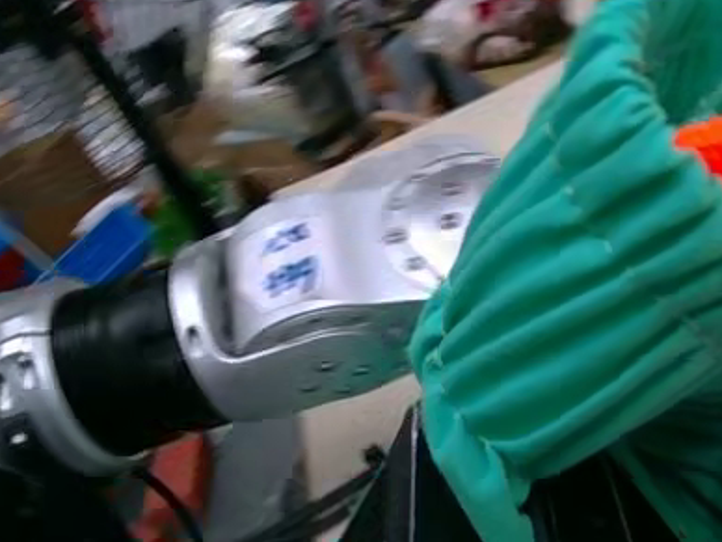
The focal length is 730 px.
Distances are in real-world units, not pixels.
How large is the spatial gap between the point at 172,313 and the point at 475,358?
156 millimetres

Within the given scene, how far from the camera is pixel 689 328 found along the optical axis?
0.058 metres

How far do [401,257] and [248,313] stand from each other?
0.044 metres

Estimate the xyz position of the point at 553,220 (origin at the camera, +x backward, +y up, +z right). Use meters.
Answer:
(-0.062, 0.004, 0.017)

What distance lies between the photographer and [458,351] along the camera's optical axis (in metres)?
0.068

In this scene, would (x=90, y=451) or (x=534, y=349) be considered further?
(x=90, y=451)

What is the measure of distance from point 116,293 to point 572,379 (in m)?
0.203

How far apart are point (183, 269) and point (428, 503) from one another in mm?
165

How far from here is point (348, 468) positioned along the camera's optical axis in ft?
1.080

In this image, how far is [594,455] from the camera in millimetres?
67

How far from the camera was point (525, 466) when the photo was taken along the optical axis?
6.3 cm

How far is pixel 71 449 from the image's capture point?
0.747ft

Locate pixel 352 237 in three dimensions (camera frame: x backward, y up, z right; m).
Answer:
(-0.203, 0.009, -0.002)

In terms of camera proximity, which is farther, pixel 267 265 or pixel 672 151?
pixel 267 265

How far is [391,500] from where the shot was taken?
0.213ft

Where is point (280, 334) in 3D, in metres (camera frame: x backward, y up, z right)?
(-0.198, -0.017, -0.021)

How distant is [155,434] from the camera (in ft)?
0.768

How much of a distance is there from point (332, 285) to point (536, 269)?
13.3 cm

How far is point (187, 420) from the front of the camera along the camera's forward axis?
8.87 inches

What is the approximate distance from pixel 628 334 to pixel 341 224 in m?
0.151

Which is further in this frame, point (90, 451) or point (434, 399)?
point (90, 451)
